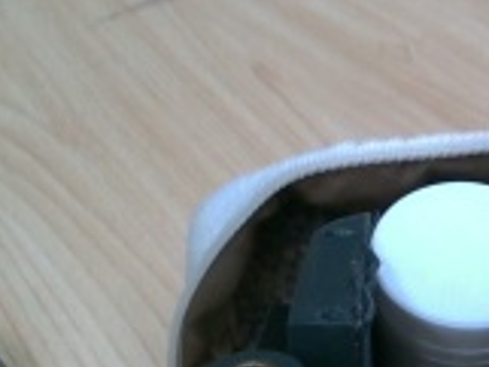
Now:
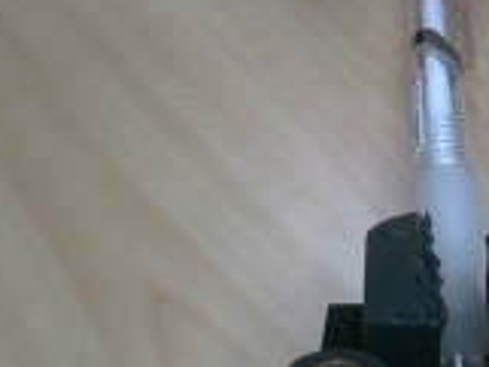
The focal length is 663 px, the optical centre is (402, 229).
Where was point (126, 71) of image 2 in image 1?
out of view
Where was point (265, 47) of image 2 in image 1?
out of view
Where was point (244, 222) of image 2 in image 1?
out of view
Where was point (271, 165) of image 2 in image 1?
out of view
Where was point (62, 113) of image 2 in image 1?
out of view
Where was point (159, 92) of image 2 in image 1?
out of view
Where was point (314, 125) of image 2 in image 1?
out of view
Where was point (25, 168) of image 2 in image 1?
out of view
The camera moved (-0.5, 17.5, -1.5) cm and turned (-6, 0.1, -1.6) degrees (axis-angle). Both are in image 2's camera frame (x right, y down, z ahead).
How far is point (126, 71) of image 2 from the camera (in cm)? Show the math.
Same point in image 1: out of view, so can't triangulate
Estimated depth ≈ 16.2 cm
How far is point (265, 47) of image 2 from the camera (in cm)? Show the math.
Same point in image 1: out of view, so can't triangulate
Estimated depth ≈ 16.7 cm
